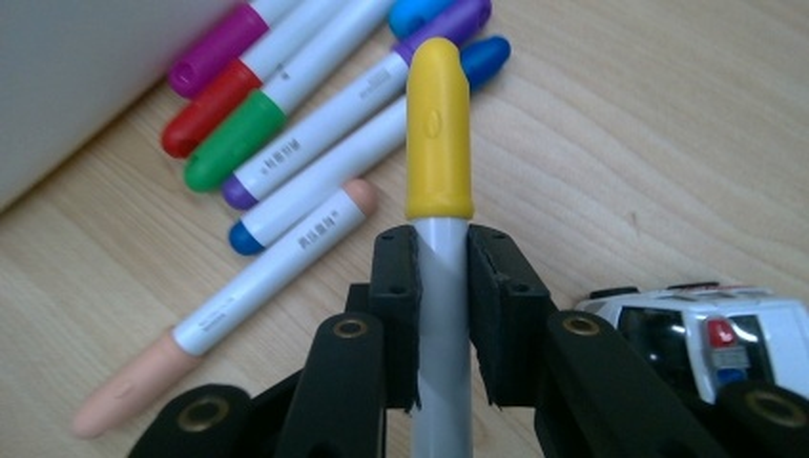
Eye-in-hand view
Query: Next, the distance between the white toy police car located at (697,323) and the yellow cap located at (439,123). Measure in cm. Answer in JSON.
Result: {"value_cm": 9.3}
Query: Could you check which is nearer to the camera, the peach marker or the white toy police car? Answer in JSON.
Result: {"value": "white toy police car"}
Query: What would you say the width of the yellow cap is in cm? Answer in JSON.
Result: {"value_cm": 1.4}
